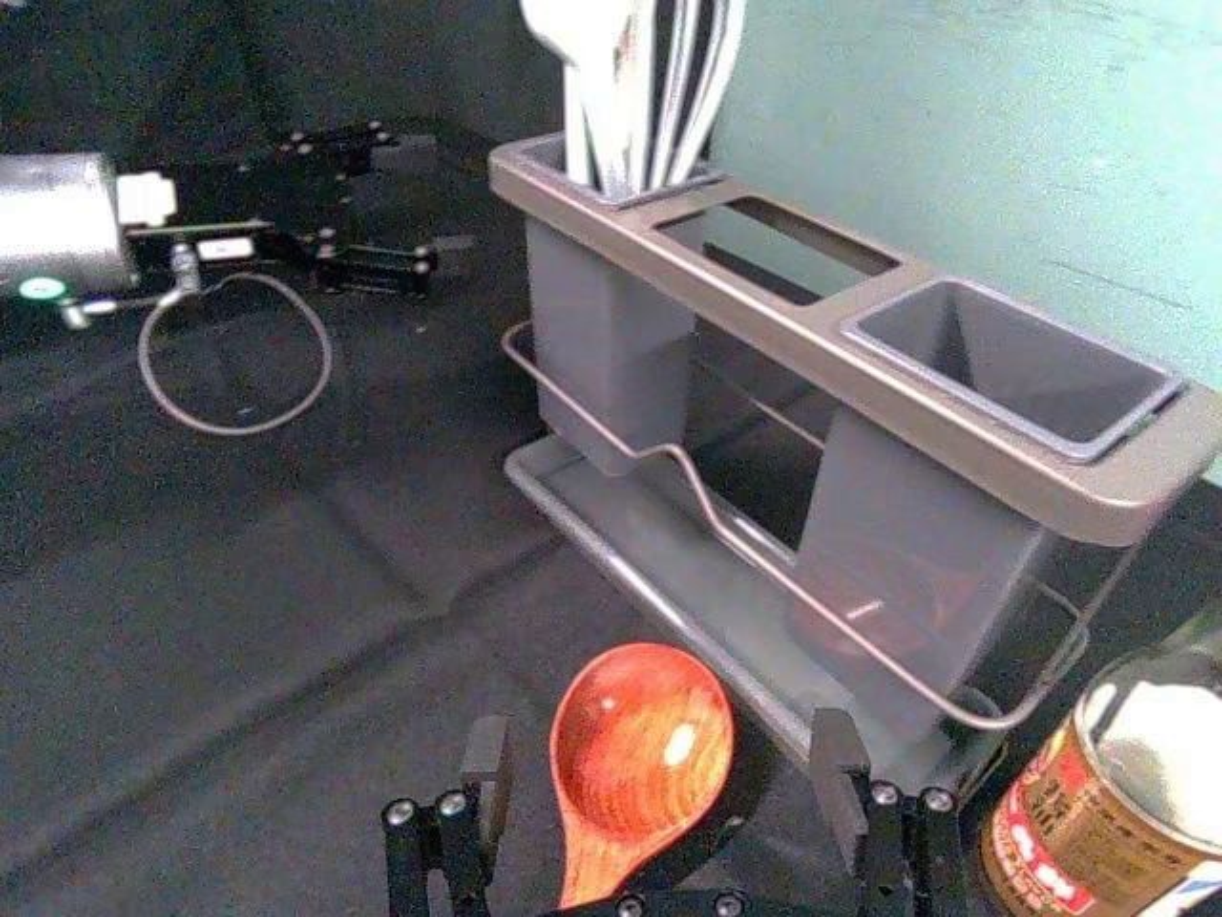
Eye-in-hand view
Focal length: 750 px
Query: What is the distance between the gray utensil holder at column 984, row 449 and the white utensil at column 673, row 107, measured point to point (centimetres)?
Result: 15.7
